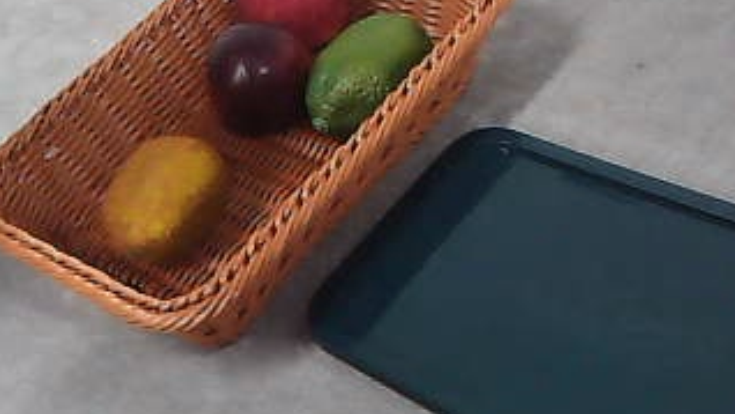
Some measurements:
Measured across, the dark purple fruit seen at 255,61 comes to 2 in.
